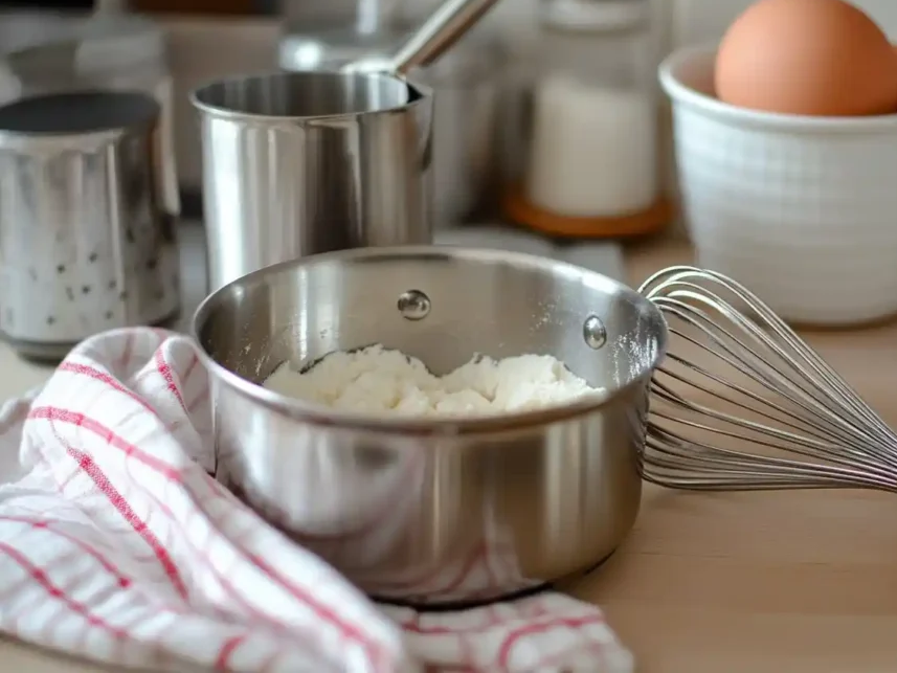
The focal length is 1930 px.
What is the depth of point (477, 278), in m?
0.633
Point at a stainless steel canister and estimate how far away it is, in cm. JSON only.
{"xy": [311, 167], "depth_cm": 64.9}
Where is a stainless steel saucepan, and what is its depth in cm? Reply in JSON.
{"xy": [434, 468], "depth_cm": 52.2}
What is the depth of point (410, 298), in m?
0.635
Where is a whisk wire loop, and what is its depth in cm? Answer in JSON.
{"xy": [755, 400], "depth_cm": 64.2}
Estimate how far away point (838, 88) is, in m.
0.681
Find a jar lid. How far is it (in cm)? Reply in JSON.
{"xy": [380, 50], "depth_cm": 74.7}
